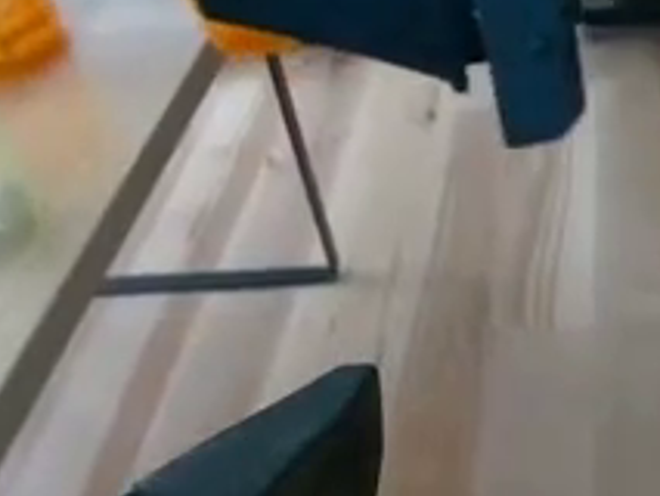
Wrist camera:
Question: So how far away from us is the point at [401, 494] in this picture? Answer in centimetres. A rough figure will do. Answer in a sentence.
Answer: The distance from the camera to the point at [401, 494] is 37 centimetres.

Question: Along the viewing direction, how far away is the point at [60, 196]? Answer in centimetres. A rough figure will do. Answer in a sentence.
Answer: The distance from the camera to the point at [60, 196] is 29 centimetres.

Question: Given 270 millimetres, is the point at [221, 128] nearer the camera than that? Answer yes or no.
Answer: no

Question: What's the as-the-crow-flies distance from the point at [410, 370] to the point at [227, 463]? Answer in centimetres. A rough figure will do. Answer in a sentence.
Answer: Measured in 3D, the distance from the point at [410, 370] to the point at [227, 463] is 33 centimetres.

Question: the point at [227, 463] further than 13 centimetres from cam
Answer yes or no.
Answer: no

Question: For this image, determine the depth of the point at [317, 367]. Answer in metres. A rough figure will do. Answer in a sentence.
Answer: Relative to the camera, the point at [317, 367] sits at a depth of 0.43 metres.

